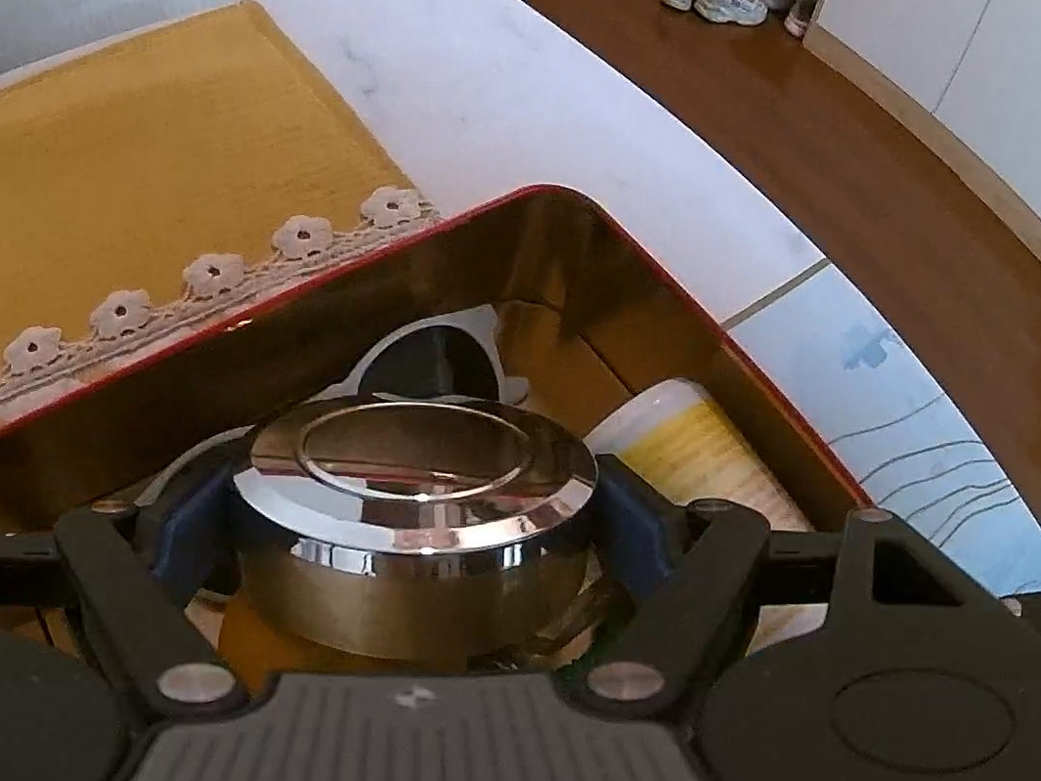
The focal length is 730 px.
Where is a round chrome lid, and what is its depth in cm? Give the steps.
Pixel: (378, 477)
Opposite edges: (240, 472), (594, 481)
Size in pixels = √((594 - 240)² + (481 - 472)²) = 354 px
True size ≈ 6.5 cm
Distance = focal length · true size / size in pixels = 730 · 6.5 / 354 = 13.4 cm
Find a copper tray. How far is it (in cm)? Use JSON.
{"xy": [595, 323], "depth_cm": 20.6}
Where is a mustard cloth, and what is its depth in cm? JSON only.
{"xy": [155, 151], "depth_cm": 28.8}
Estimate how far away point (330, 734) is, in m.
0.05
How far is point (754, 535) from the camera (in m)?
0.09
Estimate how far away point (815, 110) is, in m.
1.52
